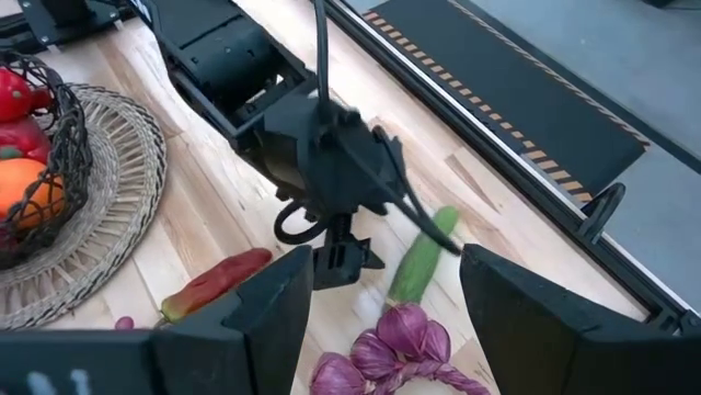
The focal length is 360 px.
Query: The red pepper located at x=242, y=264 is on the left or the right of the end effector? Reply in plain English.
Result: It's left for the red pepper located at x=242, y=264.
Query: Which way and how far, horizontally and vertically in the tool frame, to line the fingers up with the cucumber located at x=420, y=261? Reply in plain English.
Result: You'd move 62 millimetres to the right and 149 millimetres down.
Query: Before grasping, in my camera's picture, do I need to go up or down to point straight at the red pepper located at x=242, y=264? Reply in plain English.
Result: I'd say down.
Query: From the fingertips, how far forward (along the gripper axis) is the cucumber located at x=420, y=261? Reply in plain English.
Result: The cucumber located at x=420, y=261 is 262 millimetres ahead.
